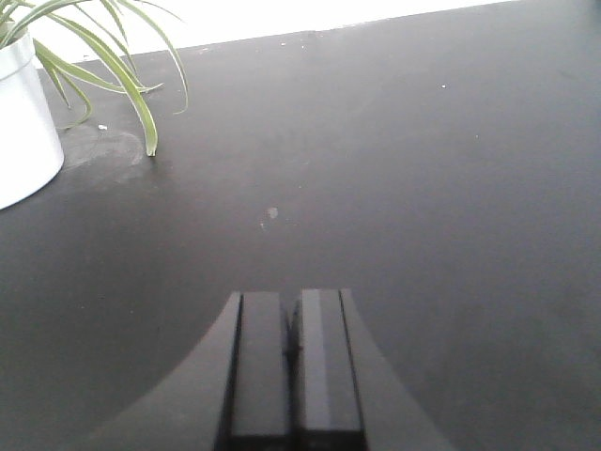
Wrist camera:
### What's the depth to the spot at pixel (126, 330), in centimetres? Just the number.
29.1

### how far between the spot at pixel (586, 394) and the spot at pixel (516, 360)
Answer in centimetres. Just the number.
3.3

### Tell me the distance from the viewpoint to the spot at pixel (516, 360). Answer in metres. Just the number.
0.241

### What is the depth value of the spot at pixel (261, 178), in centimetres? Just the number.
41.8

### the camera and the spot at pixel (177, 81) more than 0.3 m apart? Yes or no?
yes

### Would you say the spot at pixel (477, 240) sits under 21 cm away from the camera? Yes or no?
no

